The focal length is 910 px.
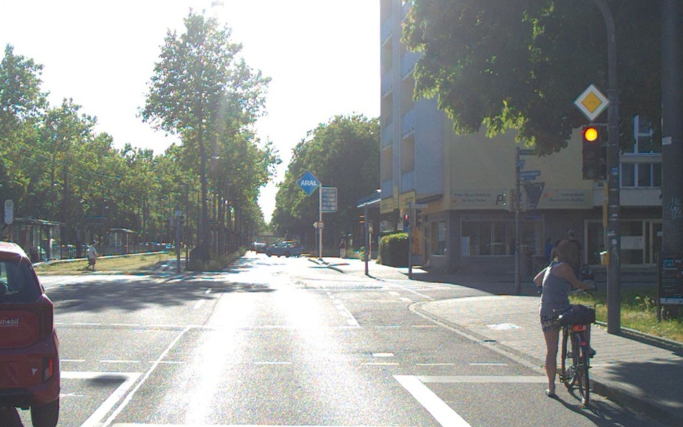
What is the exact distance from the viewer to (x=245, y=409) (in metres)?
8.36

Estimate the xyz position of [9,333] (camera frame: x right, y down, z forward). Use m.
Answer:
(-2.50, 0.86, 6.69)

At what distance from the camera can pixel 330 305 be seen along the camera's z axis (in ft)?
73.0

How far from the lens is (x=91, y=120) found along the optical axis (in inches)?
3055

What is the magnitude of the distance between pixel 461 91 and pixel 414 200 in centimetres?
2760

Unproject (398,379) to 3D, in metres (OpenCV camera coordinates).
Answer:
(0.65, 1.81, 10.40)

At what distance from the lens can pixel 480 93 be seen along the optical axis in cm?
1815

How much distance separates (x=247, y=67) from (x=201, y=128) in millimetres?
4537

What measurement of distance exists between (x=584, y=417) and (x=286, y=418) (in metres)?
2.70

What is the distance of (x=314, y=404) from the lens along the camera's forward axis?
348 inches

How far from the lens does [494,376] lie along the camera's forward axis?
35.3ft

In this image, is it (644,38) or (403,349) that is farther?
(644,38)

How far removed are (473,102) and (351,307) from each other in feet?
19.3

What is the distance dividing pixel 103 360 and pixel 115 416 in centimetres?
386

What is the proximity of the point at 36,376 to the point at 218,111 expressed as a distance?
45891mm

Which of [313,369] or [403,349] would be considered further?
[403,349]

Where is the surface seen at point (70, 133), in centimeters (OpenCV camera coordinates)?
(-1975, -556, 6550)

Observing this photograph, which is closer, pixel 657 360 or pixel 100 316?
pixel 657 360

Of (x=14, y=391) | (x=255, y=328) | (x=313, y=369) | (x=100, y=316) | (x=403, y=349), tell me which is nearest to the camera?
(x=14, y=391)

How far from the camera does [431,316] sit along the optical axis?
1881 cm

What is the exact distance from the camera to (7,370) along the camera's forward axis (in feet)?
21.9

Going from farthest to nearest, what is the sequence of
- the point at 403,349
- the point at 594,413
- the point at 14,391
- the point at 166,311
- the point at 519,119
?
the point at 519,119, the point at 166,311, the point at 403,349, the point at 594,413, the point at 14,391

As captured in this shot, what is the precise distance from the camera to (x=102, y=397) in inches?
351
